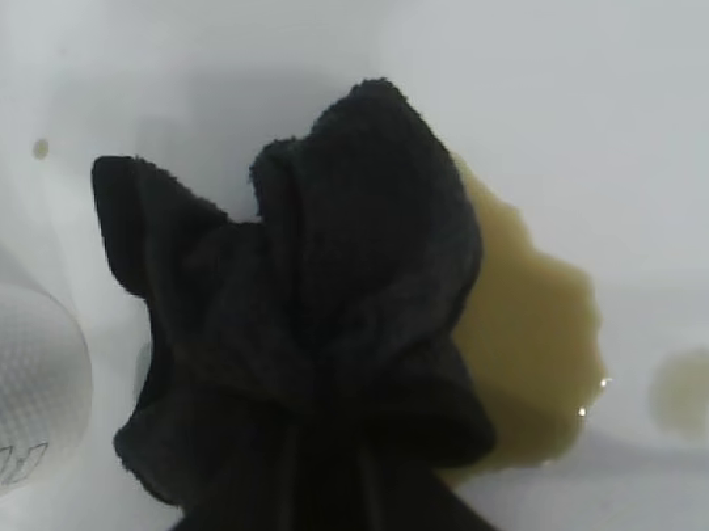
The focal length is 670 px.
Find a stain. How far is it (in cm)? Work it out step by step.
Location: (687, 391)
Endpoints: (686, 353), (686, 439)
Span in pixels = 439 - 353 = 86 px
Actual span ≈ 1.7 cm
Distance from the camera = focal length * actual span / span in pixels = 670 * 1.7 / 86 = 13.2 cm
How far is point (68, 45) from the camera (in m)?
0.195
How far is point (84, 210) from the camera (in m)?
0.190
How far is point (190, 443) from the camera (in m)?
0.115
